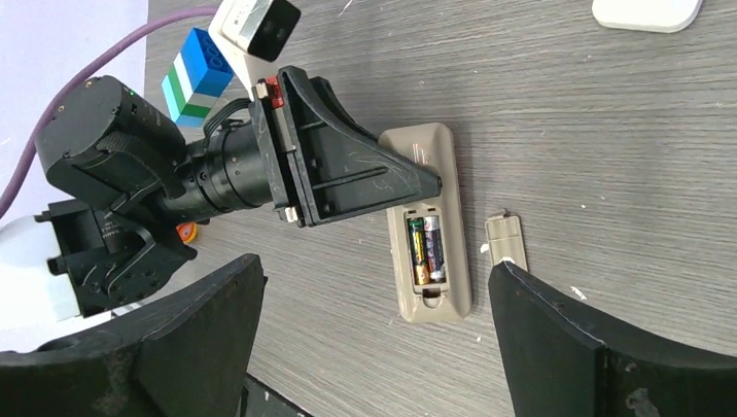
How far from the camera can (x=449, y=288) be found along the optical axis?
291 mm

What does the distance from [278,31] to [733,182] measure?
0.911 ft

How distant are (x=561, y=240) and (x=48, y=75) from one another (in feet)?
2.378

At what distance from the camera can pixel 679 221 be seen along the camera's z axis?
22.2cm

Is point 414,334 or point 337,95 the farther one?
point 337,95

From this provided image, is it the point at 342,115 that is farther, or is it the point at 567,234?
the point at 342,115

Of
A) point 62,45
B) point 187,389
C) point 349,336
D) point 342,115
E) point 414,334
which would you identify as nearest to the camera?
point 187,389

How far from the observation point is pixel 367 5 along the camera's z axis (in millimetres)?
371

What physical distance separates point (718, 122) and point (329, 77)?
290 mm

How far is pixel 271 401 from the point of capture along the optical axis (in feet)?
1.512

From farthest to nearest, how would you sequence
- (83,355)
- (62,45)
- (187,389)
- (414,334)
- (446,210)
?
(62,45)
(414,334)
(446,210)
(187,389)
(83,355)

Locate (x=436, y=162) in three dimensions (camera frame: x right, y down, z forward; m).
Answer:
(0.045, -0.030, 0.288)

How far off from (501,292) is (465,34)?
23.0 cm

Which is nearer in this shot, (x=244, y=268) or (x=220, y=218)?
(x=244, y=268)

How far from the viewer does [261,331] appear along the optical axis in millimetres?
472

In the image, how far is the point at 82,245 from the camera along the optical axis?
0.308 metres

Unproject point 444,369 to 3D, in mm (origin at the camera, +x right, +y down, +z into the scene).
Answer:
(55, 117, 319)

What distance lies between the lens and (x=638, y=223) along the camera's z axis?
0.772 feet

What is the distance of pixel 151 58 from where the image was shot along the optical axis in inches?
25.97

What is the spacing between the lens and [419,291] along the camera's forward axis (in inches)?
11.80

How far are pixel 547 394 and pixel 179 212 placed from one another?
28.4 centimetres

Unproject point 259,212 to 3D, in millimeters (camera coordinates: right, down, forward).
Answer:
(-114, 5, 474)

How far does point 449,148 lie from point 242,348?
0.204 m
